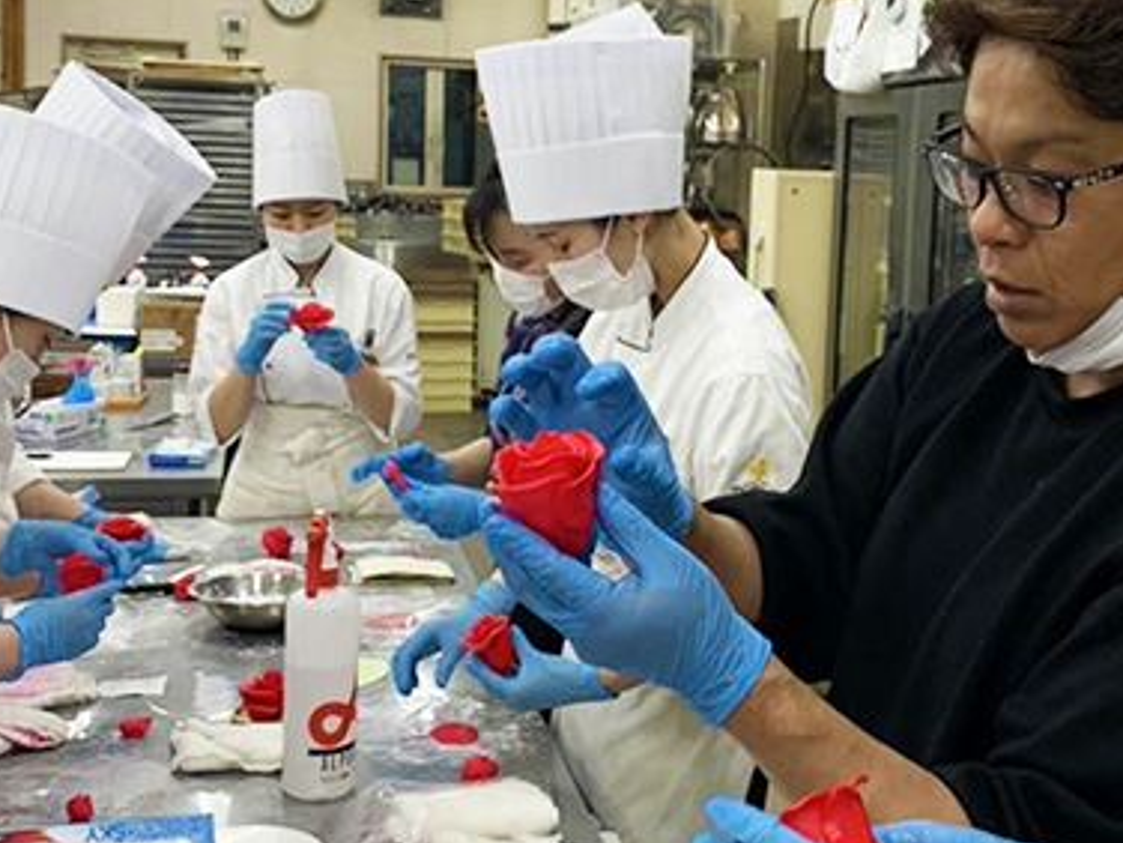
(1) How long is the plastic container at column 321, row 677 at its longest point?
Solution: 21 centimetres.
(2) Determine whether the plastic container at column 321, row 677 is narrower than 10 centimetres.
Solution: Yes.
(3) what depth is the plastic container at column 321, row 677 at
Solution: 184 centimetres.
